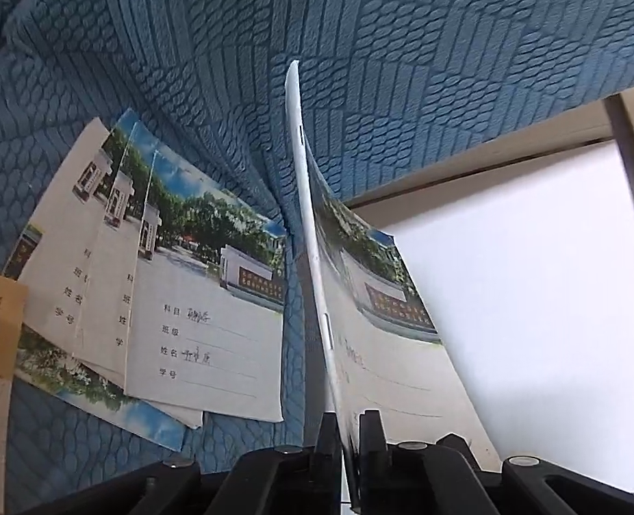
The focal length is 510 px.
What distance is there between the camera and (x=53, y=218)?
307 mm

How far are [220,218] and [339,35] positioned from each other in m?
0.184

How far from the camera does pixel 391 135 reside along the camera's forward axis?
0.431 meters

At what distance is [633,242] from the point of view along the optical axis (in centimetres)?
41.5

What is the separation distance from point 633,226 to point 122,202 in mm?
444

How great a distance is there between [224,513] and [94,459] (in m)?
0.261

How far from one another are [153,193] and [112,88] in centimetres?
8.8

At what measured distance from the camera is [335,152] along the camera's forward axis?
1.487 ft

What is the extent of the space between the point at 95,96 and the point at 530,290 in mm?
416

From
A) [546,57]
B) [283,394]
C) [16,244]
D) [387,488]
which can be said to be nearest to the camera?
[387,488]

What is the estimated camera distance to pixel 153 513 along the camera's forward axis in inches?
2.83

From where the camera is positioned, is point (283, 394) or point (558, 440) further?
point (283, 394)

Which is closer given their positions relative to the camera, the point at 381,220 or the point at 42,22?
the point at 42,22

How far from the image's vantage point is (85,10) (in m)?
0.291

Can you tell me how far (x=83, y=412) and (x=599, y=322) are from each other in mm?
420

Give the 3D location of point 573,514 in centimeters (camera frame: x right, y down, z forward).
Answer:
(4.0, 4.0, 6.7)

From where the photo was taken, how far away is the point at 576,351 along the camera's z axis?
41.1 centimetres

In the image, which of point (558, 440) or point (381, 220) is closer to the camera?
point (558, 440)

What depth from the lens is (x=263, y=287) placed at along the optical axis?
1.513 ft

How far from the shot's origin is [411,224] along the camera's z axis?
579 millimetres

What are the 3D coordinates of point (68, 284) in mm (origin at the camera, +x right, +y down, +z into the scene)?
(-161, 15, 305)

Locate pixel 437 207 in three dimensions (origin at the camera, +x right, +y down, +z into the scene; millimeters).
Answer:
(134, -57, 564)

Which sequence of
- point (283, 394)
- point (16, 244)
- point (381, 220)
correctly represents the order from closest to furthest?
point (16, 244)
point (283, 394)
point (381, 220)
